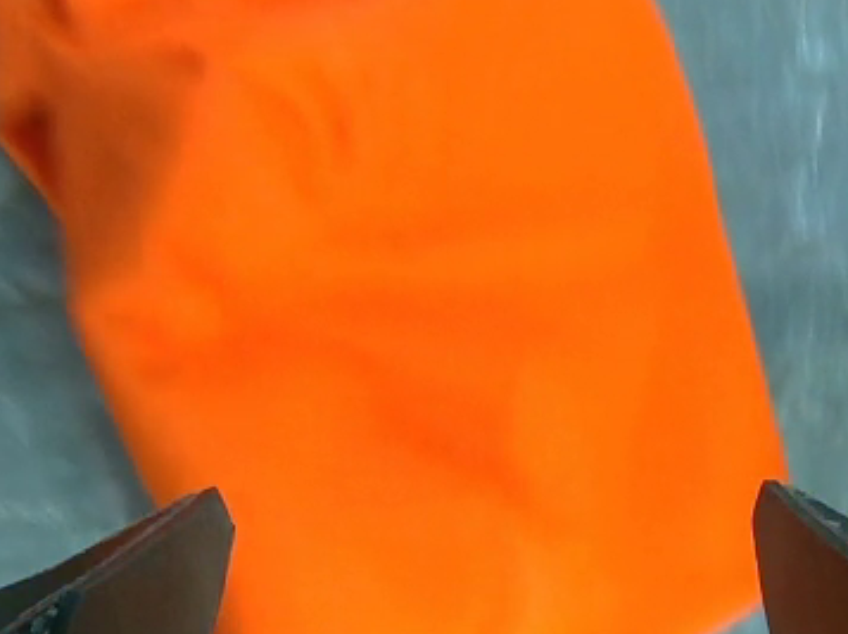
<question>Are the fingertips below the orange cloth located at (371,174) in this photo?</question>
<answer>Yes.</answer>
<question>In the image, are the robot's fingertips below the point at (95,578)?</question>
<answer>No.</answer>
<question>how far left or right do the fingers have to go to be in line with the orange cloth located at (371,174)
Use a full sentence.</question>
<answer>Lining my fingers up with the orange cloth takes a sideways move of 2.8 centimeters left.</answer>
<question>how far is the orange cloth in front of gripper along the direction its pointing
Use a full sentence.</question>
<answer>Projected onto the approach axis, the distance from the fingertips to the orange cloth comes to 9.7 centimeters.</answer>
